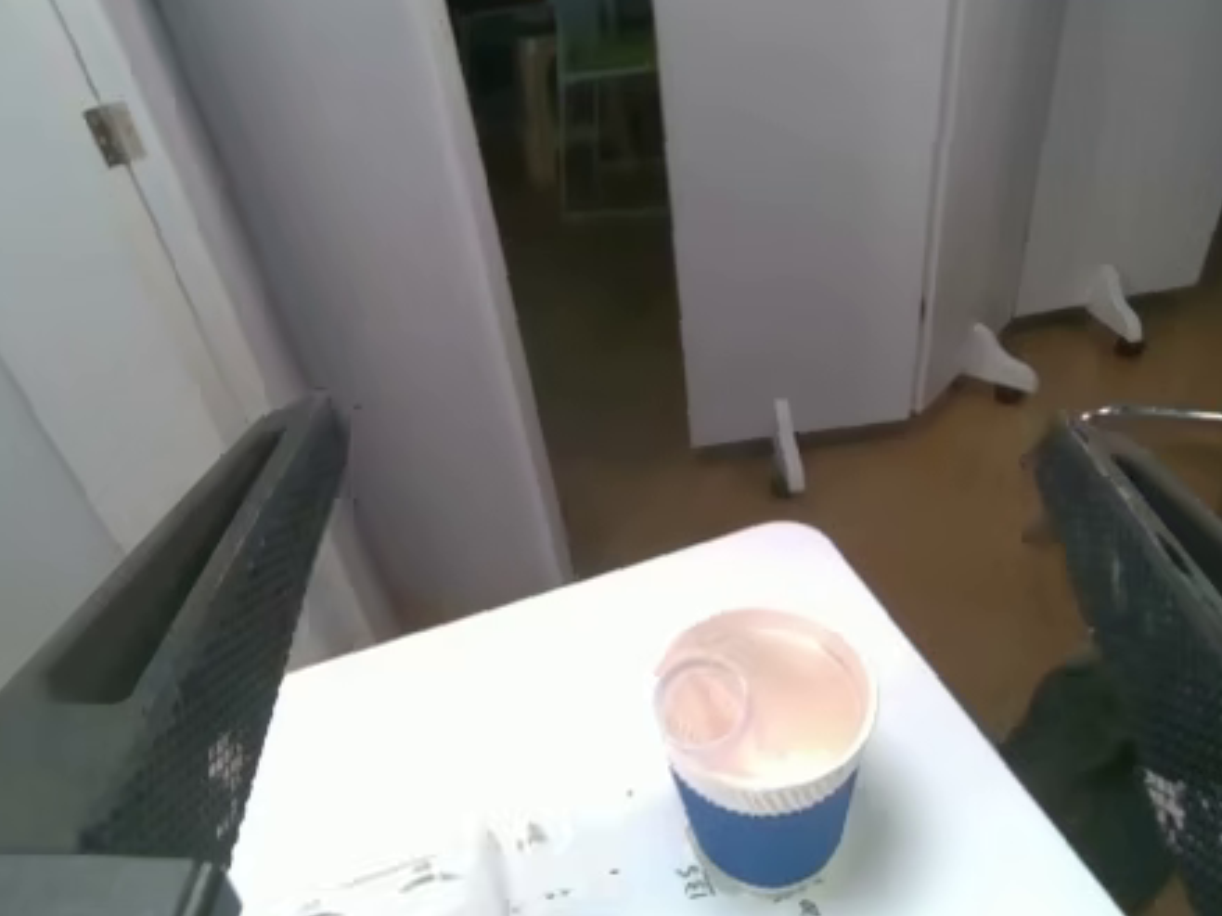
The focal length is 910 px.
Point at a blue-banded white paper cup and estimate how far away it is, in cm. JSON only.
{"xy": [766, 700], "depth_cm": 29.9}
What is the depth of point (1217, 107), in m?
1.58
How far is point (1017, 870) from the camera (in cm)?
33.3
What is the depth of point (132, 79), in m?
0.68
